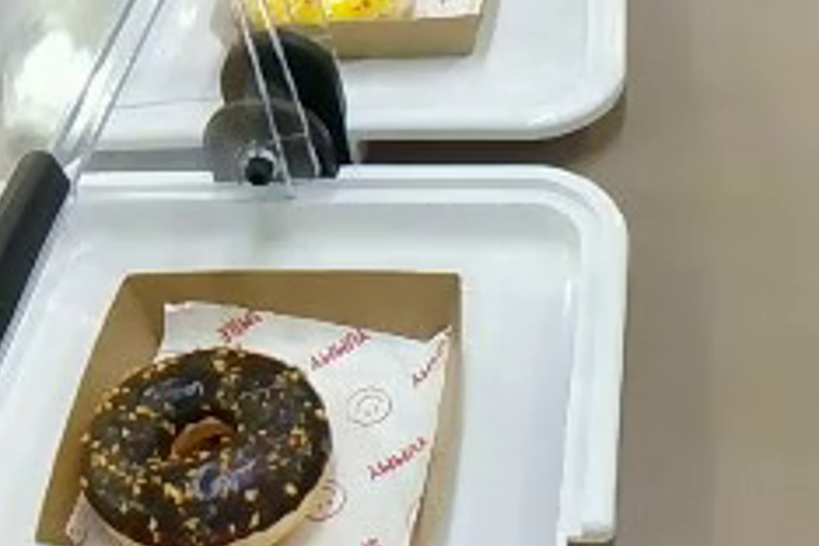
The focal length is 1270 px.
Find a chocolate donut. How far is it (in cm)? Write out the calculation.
Pixel: (208, 446)
Endpoints: (90, 444), (331, 460)
Size in pixels = sqrt((331 - 90)^2 + (460 - 444)^2) = 242 px
True size: about 8.9 cm
Distance from the camera = focal length * true size / size in pixels = 1270 * 8.9 / 242 = 46.7 cm
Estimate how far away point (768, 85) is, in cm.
60.2
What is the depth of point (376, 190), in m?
0.546
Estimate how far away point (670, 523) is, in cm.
44.7
